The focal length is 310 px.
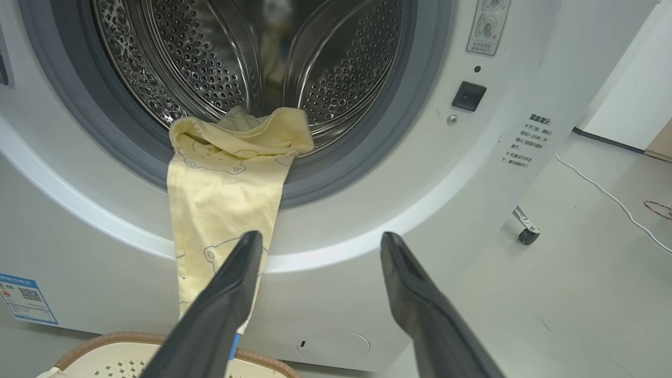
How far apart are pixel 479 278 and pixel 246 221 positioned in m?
0.70

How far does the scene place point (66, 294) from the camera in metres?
0.34

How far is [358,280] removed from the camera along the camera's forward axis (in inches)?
14.54

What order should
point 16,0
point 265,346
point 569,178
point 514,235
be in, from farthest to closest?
point 569,178
point 514,235
point 265,346
point 16,0

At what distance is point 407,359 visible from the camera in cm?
56.2

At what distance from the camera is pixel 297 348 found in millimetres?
454

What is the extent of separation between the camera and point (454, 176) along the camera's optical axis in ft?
1.00

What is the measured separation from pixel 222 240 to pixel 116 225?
110 mm

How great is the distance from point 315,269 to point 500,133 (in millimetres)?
229

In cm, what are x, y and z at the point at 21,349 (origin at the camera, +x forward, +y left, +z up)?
(38.4, 43.4, -22.1)

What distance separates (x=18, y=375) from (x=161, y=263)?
0.940 ft

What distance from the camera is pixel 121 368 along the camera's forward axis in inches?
13.17

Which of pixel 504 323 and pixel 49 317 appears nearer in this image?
pixel 49 317

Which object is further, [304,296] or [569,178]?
[569,178]

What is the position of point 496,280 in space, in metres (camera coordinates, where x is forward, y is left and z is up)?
(0.815, -0.413, -0.238)

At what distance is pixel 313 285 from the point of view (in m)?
0.37

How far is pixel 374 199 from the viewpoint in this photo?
0.33 meters

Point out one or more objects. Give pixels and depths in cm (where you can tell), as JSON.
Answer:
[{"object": "clothes", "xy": [218, 184], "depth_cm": 29.6}, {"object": "drum", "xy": [199, 56]}]
